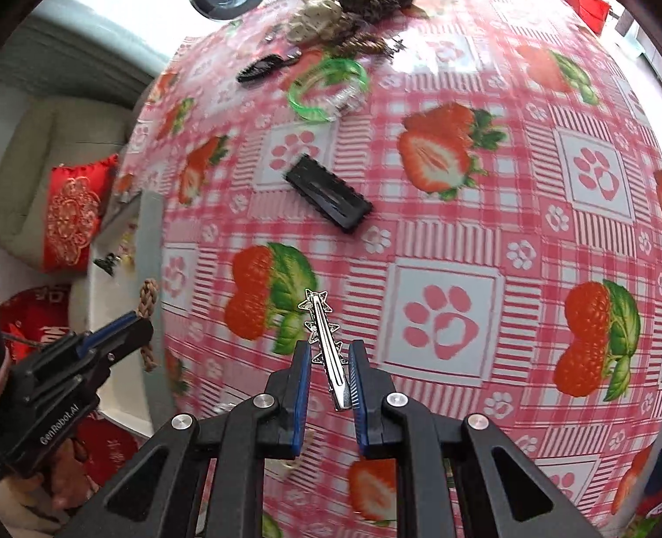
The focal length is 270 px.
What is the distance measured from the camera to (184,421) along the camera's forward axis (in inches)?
2.32

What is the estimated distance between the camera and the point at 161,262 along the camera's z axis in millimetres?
269

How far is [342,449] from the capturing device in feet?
0.529

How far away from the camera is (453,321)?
150 millimetres

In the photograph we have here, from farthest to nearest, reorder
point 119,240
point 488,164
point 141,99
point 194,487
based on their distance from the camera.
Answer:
point 141,99
point 119,240
point 488,164
point 194,487

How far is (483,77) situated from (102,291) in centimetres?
57.8

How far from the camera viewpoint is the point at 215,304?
0.224 meters

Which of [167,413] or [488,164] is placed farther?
[167,413]

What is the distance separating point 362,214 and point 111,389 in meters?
0.457

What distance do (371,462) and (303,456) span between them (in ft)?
0.180

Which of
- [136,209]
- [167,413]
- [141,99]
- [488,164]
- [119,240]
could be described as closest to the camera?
[488,164]

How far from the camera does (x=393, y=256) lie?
17.2 cm

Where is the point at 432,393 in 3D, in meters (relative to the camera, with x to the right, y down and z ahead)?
(0.064, 0.077, 0.147)

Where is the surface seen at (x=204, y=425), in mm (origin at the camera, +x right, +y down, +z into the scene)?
(-37, 46, 63)

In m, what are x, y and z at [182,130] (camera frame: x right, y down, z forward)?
(-0.213, -0.204, 0.310)

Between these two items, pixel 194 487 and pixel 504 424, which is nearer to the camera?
pixel 194 487

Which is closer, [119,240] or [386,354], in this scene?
[386,354]

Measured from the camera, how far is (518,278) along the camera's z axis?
5.42 inches

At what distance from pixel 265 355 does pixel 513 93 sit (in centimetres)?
29.9

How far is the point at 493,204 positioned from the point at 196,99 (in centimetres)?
41.6

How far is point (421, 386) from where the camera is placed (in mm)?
150

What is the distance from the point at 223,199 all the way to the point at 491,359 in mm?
258

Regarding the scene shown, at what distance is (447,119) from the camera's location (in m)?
0.170
